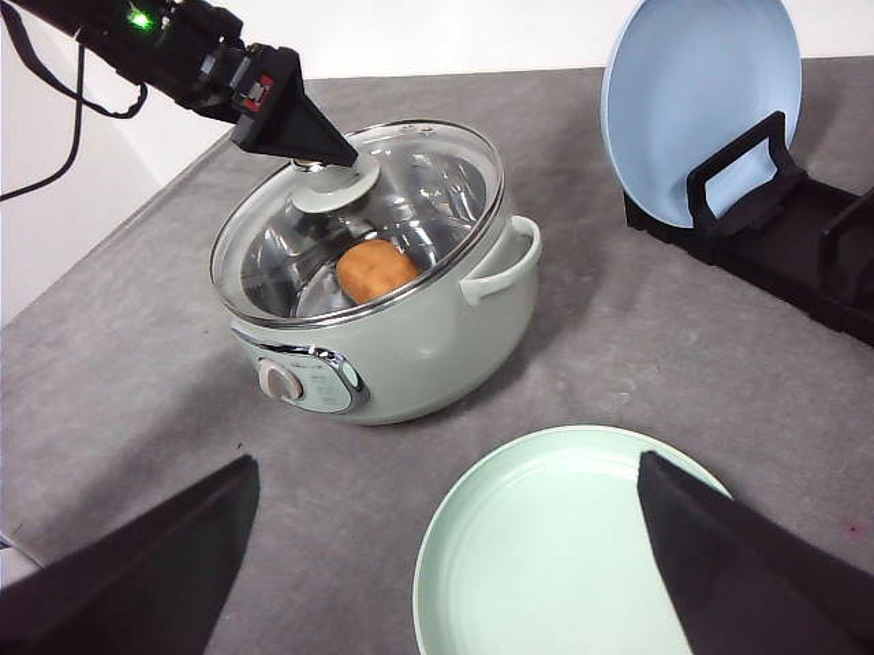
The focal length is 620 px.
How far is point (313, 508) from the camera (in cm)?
46.9
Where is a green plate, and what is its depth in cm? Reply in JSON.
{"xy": [536, 565], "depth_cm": 38.3}
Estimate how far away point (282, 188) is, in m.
0.53
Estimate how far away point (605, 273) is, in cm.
54.5
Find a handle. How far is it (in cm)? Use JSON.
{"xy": [474, 287], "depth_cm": 40.9}
